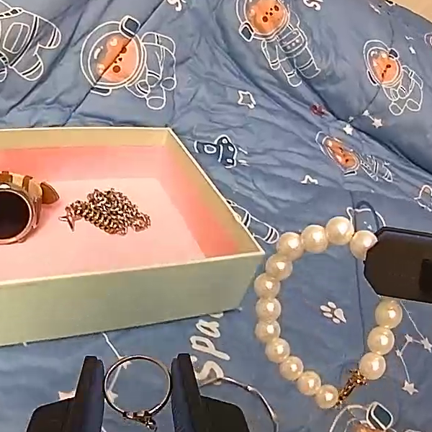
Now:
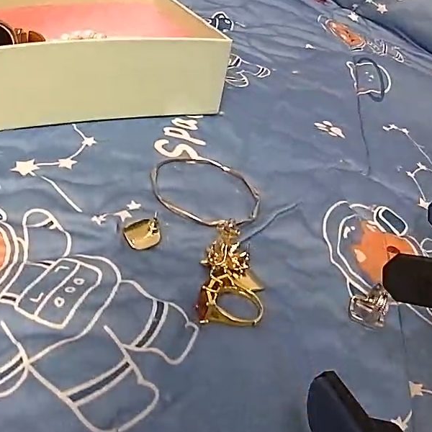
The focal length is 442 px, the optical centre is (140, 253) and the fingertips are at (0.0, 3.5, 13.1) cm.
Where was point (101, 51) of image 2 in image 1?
[132, 278]
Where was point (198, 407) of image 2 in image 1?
out of view
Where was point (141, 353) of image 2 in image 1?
out of view
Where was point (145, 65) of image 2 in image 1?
[179, 284]
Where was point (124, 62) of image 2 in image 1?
[153, 285]
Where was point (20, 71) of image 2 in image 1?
[51, 298]
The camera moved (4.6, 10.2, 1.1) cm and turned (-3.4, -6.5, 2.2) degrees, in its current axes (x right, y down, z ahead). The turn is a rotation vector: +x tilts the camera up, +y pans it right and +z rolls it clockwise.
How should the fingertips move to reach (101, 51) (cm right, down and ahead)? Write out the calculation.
Match in image 1: (132, 278)
Lens distortion: too large to triangulate
Estimated depth ~ 21.0 cm
Right of the camera ~ -2.0 cm
Down from the camera ~ -10.4 cm
From the fingertips = (right, down, depth) - fingertips = (-2.0, -10.4, 21.0) - (0.0, 3.5, 13.1) = (-2.0, -13.9, 7.9) cm
Between the fingers? no
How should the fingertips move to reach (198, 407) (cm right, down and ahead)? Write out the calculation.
Match in image 1: out of view, so can't triangulate
Estimated depth ~ 12.3 cm
Right of the camera ~ 1.7 cm
Down from the camera ~ 4.5 cm
From the fingertips = (right, down, depth) - fingertips = (1.7, 4.5, 12.3) - (0.0, 3.5, 13.1) = (1.7, 1.0, -0.8) cm
Between the fingers? yes
